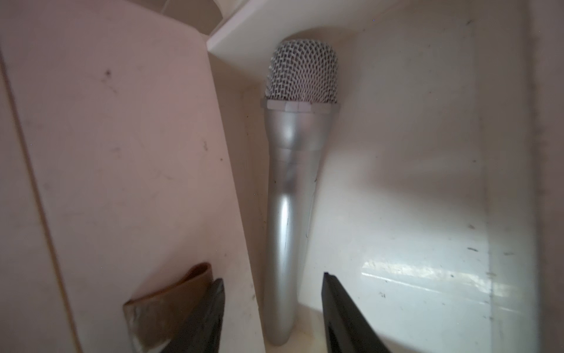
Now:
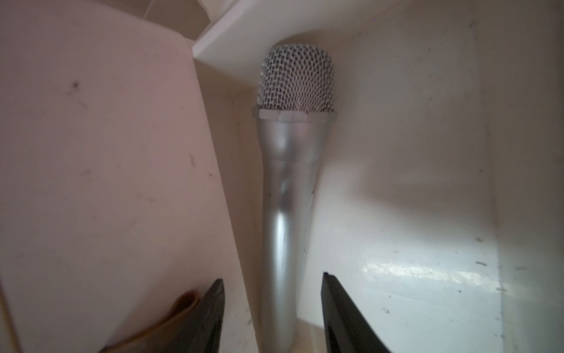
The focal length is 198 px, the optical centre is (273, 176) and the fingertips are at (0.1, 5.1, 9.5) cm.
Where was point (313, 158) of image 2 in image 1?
[317, 147]
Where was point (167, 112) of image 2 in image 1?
[186, 103]
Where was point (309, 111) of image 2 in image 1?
[313, 102]
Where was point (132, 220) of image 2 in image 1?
[155, 195]
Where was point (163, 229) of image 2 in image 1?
[181, 205]
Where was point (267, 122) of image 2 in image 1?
[274, 112]
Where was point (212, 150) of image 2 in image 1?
[224, 139]
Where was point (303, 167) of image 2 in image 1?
[307, 155]
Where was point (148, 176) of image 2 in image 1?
[169, 158]
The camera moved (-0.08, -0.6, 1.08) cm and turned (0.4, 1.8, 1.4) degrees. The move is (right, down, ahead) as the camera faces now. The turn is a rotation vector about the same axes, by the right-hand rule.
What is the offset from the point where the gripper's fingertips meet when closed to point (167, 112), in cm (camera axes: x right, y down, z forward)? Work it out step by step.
In image 1: (186, 103)
Lens distortion: small
With the camera's turn undone = (186, 103) rotated by (-0.4, -1.8, -1.4) degrees = (177, 106)
Disparity in x = 177 - 167 = 10 px
Pixels from centre = 177 - 273 = -96 px
Depth = (focal length * move right - pixels from centre * move ahead) / disparity = (198 * (-0.08) - (-96) * 1.08) / 10 = (-15.84 - (-103.68)) / 10 = 87.84 / 10 = 8.8 cm
Right of the camera: about -4.7 cm
Down from the camera: about -2.7 cm
Offset = (right, down, depth) - fingertips = (-4.7, -2.7, 8.8) - (0.1, 5.1, 9.5) = (-4.8, -7.8, -0.7) cm
Between the fingers? no
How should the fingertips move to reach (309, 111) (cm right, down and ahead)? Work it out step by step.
In image 1: (313, 102)
Lens distortion: small
With the camera's turn undone = (313, 102) rotated by (-0.4, -1.8, -1.4) degrees = (305, 103)
Disparity in y = 103 - 111 = -8 px, too small to triangulate
Depth by eye: about 11.0 cm
Right of the camera: about 2.0 cm
Down from the camera: about -3.4 cm
Offset = (right, down, depth) - fingertips = (2.0, -3.4, 11.0) - (0.1, 5.1, 9.5) = (1.9, -8.5, 1.5) cm
Between the fingers? no
